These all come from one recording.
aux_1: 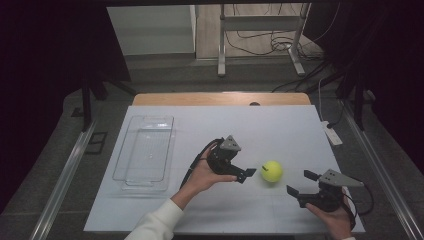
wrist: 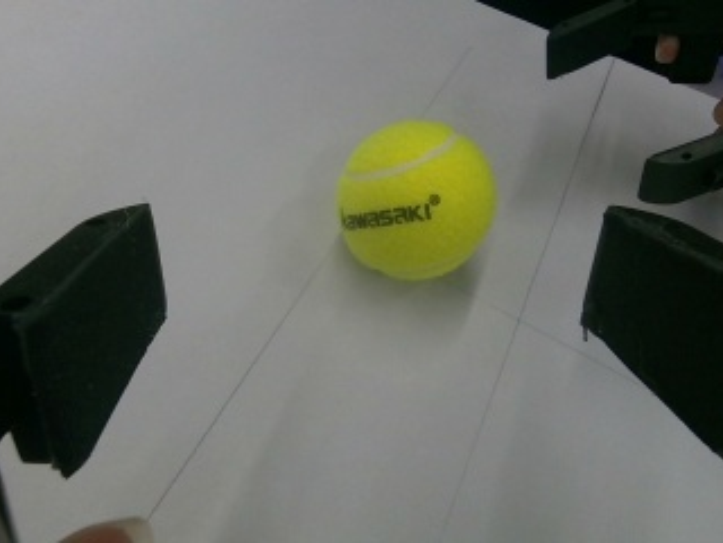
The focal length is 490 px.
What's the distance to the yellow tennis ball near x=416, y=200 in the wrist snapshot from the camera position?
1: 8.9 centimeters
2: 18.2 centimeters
2: 18.2 centimeters
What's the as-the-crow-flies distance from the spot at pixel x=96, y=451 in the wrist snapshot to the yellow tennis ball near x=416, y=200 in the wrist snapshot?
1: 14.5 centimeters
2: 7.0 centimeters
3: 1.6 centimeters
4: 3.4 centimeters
1: 14.5 centimeters
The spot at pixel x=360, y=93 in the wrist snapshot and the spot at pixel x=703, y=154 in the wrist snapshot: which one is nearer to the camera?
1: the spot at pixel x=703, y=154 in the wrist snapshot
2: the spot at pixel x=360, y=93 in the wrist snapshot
1: the spot at pixel x=703, y=154 in the wrist snapshot
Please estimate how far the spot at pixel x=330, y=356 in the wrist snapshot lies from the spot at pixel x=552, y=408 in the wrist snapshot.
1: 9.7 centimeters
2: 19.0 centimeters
1: 9.7 centimeters
